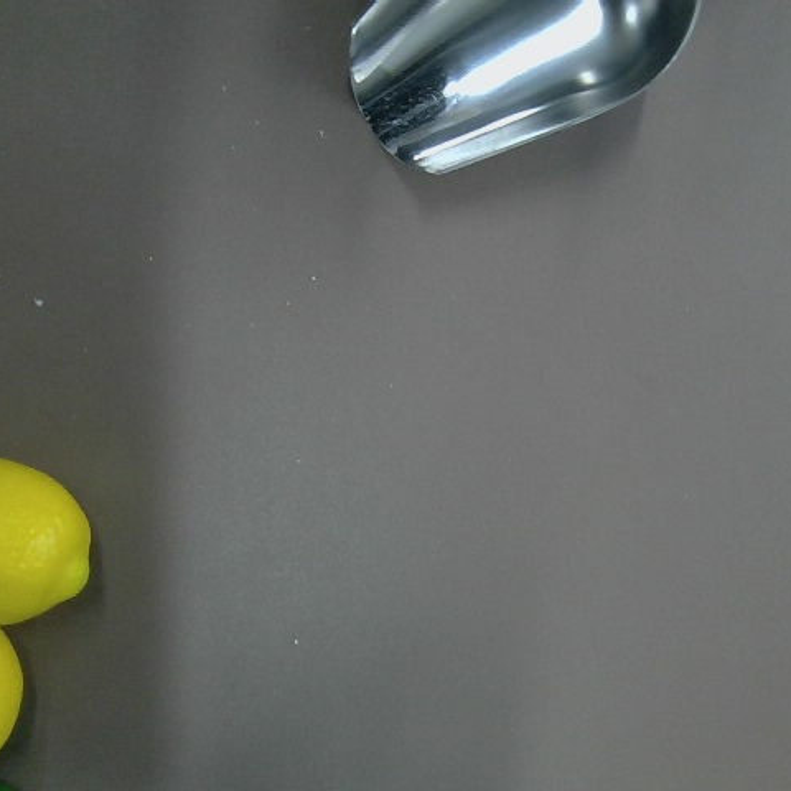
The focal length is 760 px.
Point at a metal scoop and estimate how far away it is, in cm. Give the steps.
Location: (460, 81)
Endpoints: (353, 86), (645, 86)
Span in the image = 645 − 353 = 292 px
Physical span ≈ 12.1 cm
Distance = focal length × physical span ÷ span in the image = 760 × 12.1 ÷ 292 = 31.5 cm
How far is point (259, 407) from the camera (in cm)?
35.1
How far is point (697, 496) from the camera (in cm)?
39.1
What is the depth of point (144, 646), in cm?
36.6
